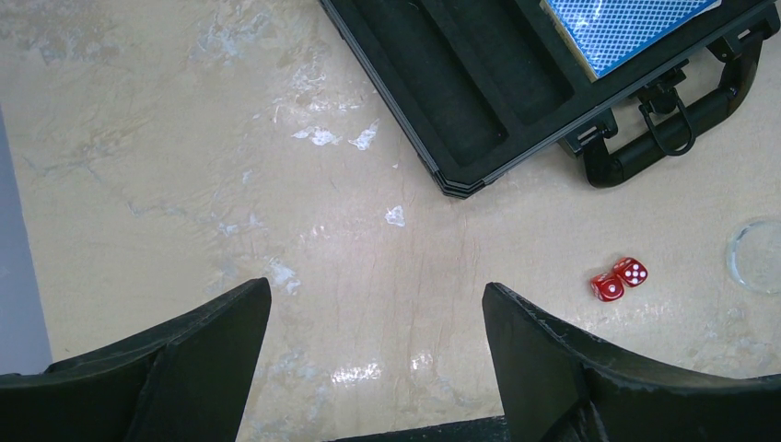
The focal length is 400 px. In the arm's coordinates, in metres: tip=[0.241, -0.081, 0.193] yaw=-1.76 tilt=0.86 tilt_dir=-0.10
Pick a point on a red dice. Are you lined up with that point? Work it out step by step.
Red dice: pixel (630, 271)
Going straight down, the gripper lands at: (408, 255)
Gap right in the picture ~ 0.171 m
Gap up in the picture ~ -0.009 m
Picture right, in the arm's axes = (cos(yaw), sin(yaw)) = (cos(-1.76), sin(-1.76)) = (-0.188, -0.982)
Picture up, in the arm's axes = (-sin(yaw), cos(yaw)) = (0.982, -0.188)
Move = gap right * picture right + gap up * picture up = 0.171 * (-0.188, -0.982) + (-0.009) * (0.982, -0.188) = (-0.041, -0.166) m
Target = tip + move = (0.241, -0.081) + (-0.041, -0.166) = (0.200, -0.247) m
Distance to move = sqrt((-0.041)**2 + (-0.166)**2) = 0.171 m
Lined up (within 0.02 m)? 0.171 >= 0.02, so no
